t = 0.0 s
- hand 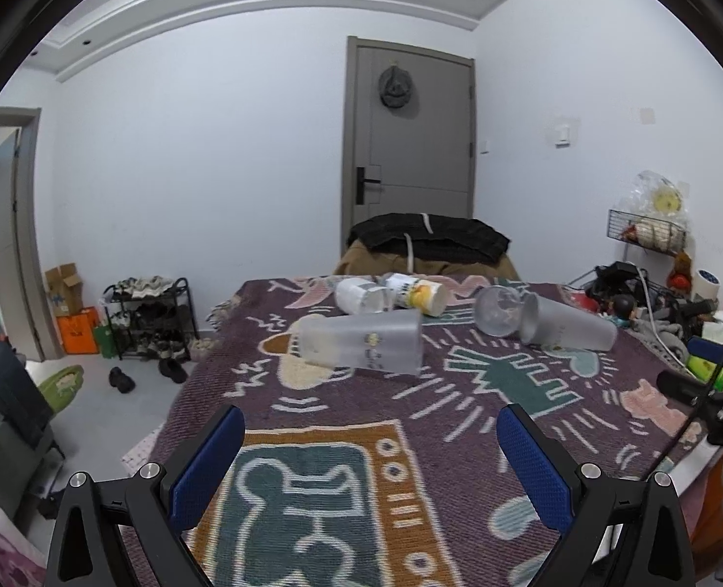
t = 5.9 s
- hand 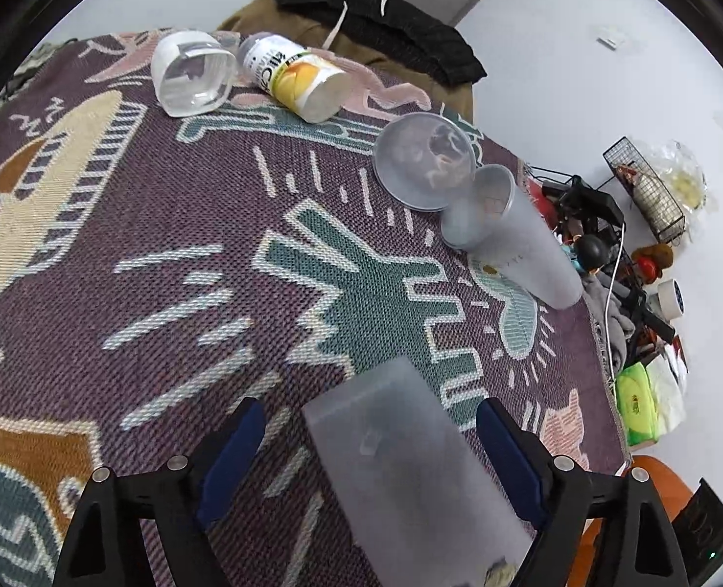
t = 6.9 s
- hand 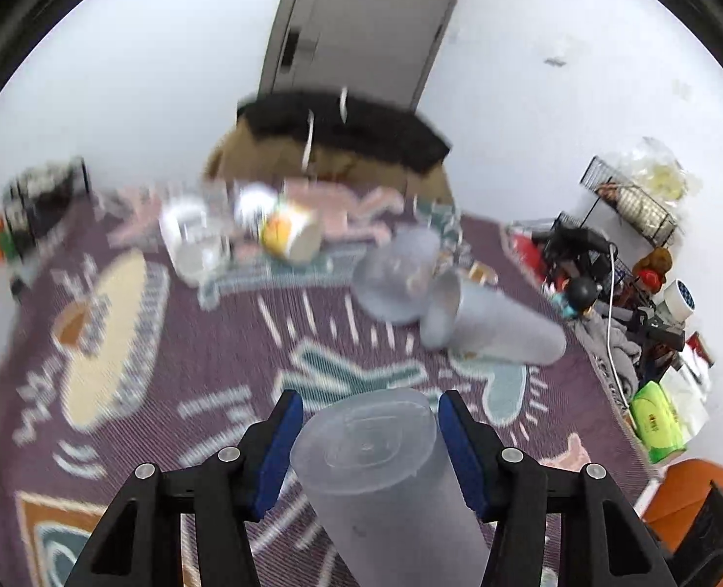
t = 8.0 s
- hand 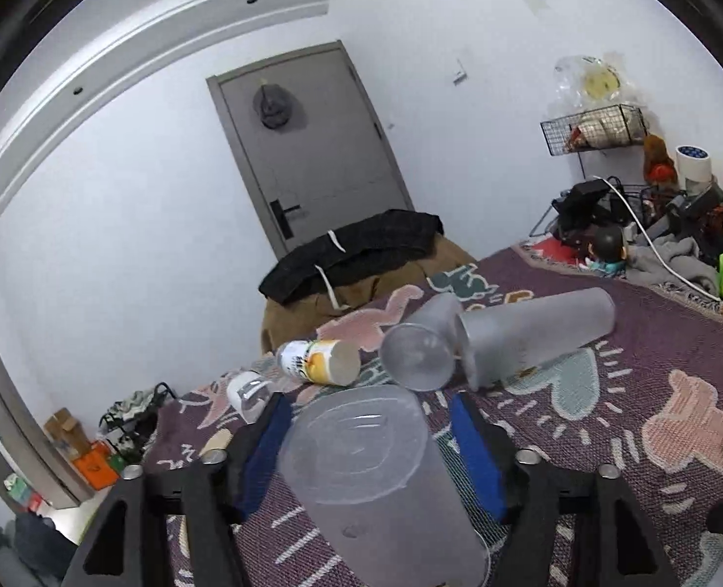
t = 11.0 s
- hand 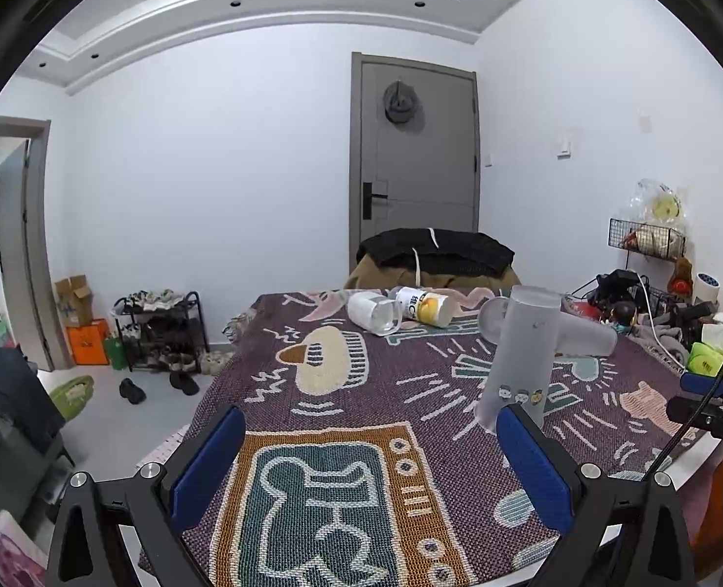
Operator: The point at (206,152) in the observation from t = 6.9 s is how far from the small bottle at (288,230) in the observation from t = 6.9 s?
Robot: 1488mm
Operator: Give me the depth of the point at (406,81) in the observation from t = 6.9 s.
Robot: 1415mm
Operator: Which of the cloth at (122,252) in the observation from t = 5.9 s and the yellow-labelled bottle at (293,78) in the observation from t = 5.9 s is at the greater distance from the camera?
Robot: the yellow-labelled bottle
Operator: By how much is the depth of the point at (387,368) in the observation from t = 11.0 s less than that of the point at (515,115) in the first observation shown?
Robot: 901mm
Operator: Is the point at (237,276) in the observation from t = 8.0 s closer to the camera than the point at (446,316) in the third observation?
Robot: no
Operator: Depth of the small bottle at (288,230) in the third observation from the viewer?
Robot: 327mm
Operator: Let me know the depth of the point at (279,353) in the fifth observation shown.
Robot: 468mm
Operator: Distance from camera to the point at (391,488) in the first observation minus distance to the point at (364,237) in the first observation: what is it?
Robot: -677mm
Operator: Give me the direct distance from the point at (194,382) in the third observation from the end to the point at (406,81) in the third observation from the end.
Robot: 1811mm
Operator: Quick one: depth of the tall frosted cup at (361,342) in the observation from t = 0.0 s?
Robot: 351mm
